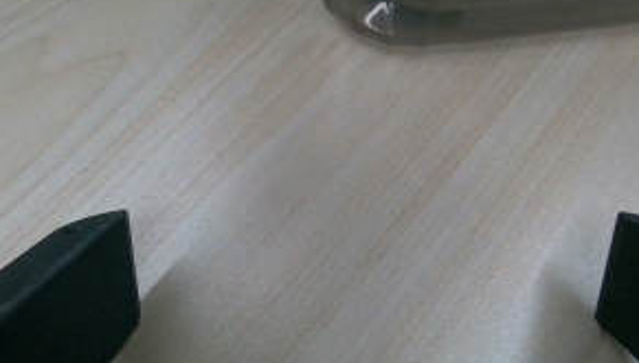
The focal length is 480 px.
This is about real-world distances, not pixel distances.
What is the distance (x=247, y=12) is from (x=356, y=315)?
9.0 cm

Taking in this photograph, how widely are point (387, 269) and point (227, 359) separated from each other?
3.8 centimetres

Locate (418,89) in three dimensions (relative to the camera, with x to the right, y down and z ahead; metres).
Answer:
(0.026, -0.024, 0.124)

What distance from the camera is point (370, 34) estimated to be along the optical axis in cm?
13.2

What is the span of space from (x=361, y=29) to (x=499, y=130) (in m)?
0.047

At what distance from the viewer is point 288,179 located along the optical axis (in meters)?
0.112

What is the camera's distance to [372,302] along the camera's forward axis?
0.098 metres

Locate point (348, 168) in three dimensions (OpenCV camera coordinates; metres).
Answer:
(0.007, -0.003, 0.113)

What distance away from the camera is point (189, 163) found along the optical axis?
114mm

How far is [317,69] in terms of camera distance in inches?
5.00

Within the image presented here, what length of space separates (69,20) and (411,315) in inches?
4.79

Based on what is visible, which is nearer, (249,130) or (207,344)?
(207,344)

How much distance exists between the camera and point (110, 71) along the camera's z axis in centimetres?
12.7

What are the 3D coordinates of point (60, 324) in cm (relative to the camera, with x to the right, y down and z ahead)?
(-3.4, 1.9, 6.3)

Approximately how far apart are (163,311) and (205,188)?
0.095 feet

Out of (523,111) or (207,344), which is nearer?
(207,344)

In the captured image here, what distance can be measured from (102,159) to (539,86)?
0.111m

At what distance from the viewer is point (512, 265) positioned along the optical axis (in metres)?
0.102

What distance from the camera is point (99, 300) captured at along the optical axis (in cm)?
7.2

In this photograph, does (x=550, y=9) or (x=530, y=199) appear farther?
(x=550, y=9)

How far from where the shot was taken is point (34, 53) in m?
0.130
